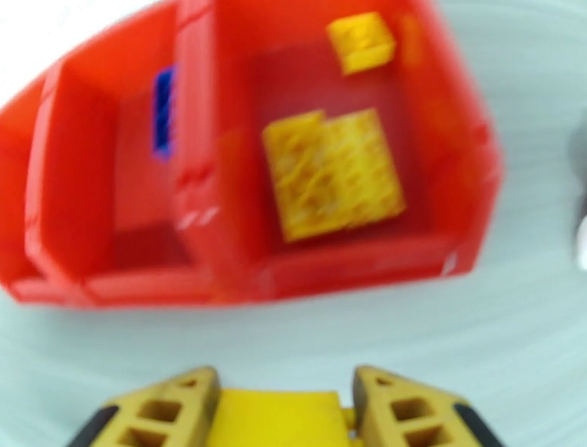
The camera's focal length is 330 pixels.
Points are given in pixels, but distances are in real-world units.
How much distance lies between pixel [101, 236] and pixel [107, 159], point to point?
Around 60 millimetres, point to point.

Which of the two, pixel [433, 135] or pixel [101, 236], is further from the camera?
It's pixel [101, 236].

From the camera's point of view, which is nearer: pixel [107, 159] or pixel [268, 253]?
Pixel [268, 253] is nearer the lens.

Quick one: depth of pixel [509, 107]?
I'd say 174 millimetres.

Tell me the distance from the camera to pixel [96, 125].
Close to 198 millimetres.

